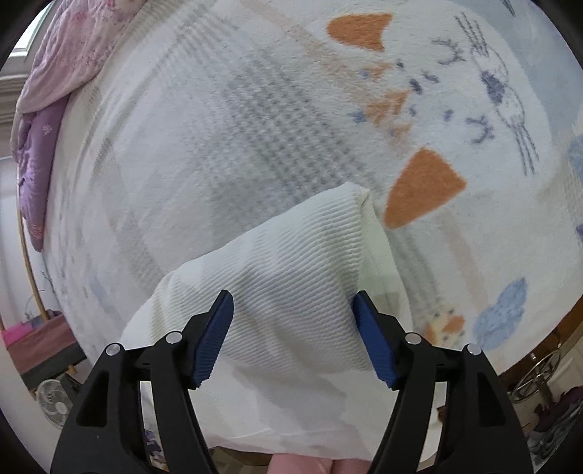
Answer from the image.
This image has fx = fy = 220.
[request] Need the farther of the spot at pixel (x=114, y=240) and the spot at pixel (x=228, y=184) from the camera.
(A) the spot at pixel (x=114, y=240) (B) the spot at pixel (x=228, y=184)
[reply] A
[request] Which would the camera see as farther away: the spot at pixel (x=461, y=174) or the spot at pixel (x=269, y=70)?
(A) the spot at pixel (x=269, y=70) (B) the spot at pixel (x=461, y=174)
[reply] A
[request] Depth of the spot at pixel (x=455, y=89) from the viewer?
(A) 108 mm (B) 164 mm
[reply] A
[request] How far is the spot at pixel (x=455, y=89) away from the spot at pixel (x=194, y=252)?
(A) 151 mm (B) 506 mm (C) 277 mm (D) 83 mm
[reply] C
